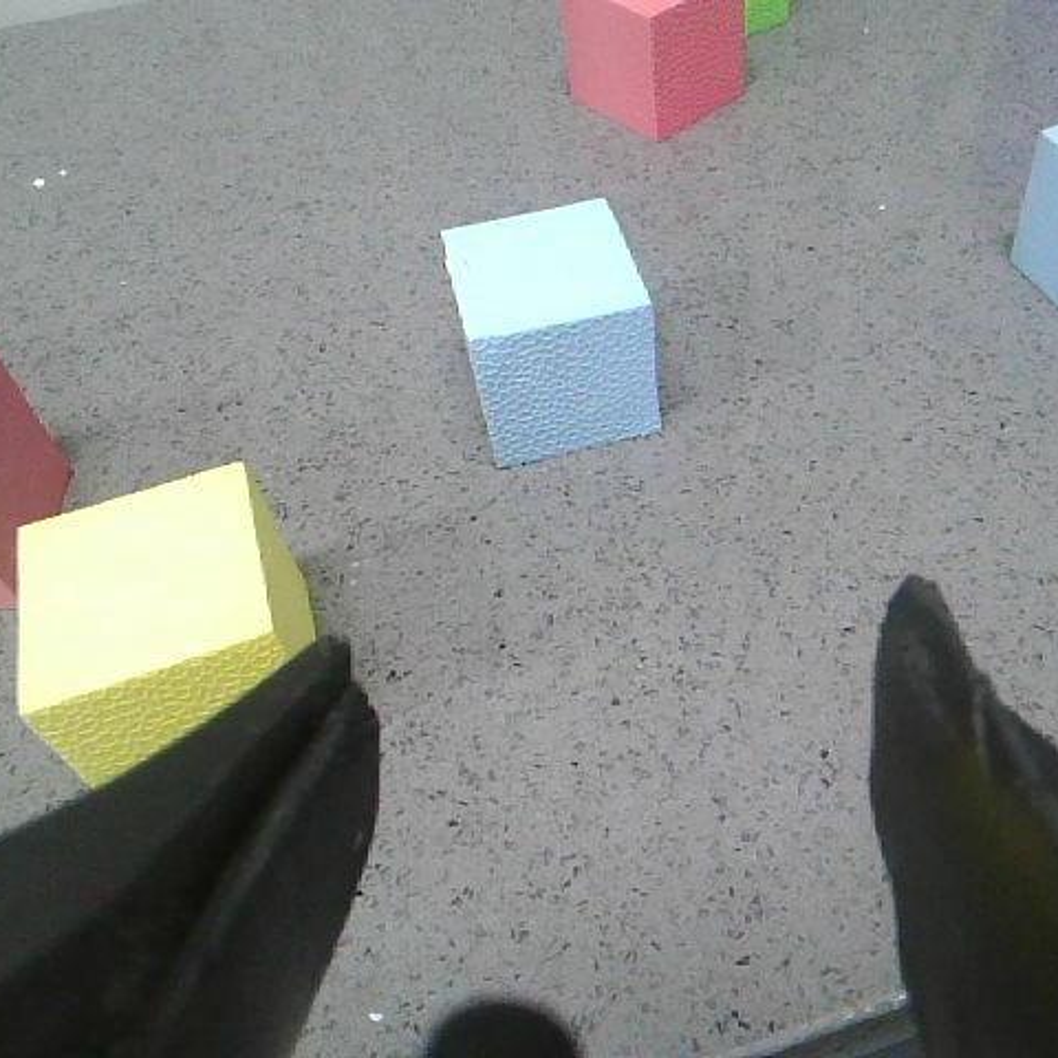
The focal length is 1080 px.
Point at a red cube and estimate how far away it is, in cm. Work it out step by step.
Pixel: (655, 65)
Edge pixels: (569, 70), (743, 70)
Span in pixels = 743 − 569 = 174 px
Actual span ≈ 8.3 cm
Depth = focal length × actual span ÷ span in pixels = 1080 × 8.3 ÷ 174 = 51.5 cm
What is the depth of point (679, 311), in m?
0.427
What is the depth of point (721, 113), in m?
0.519
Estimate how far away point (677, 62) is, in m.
0.487
